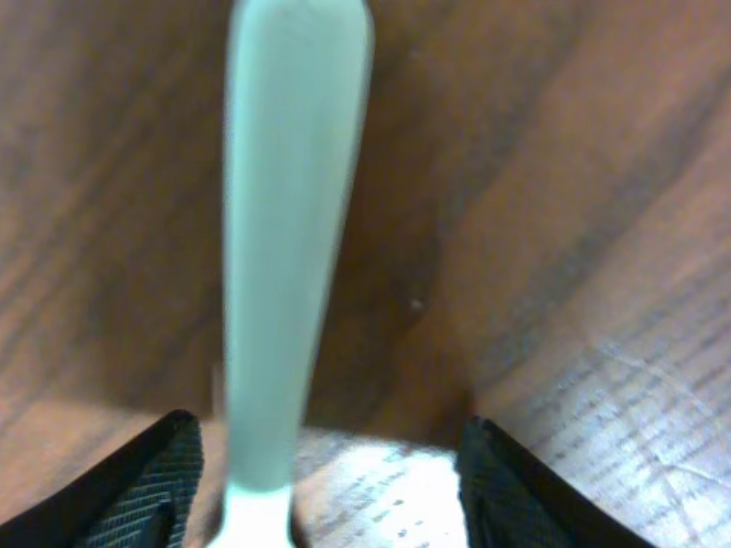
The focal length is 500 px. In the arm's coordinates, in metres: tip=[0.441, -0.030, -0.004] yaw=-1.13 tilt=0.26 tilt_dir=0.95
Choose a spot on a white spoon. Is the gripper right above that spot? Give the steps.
White spoon: pixel (299, 61)
Where the gripper would land: (330, 435)
Error right in the image ≈ -0.005 m
Error up in the image ≈ 0.071 m
Image right, in the arm's axes = (cos(yaw), sin(yaw)) = (cos(-1.13), sin(-1.13)) = (0.427, -0.904)
Image up, in the arm's axes = (-sin(yaw), cos(yaw)) = (0.904, 0.427)
Move = error right × image right + error up × image up = -0.005 × (0.427, -0.904) + 0.071 × (0.904, 0.427) = (0.062, 0.035) m
New position = tip + move = (0.441, -0.030) + (0.062, 0.035) = (0.503, 0.005) m
Distance to move = √(0.062² + 0.035²) = 0.071 m
Lined up (within 0.02 m)? 0.071 ≥ 0.02, so no
